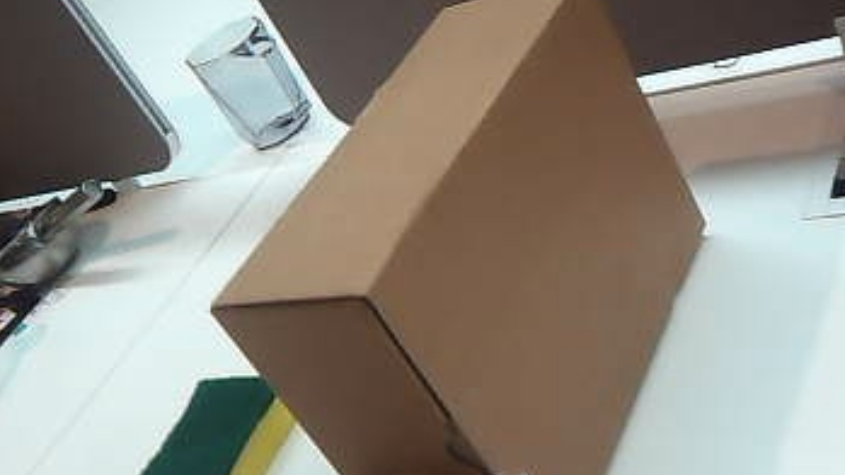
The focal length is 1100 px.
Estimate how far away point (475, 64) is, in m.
0.512
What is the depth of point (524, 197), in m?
0.479
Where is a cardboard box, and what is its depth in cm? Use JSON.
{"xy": [456, 304], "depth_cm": 43.7}
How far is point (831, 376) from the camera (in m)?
0.501
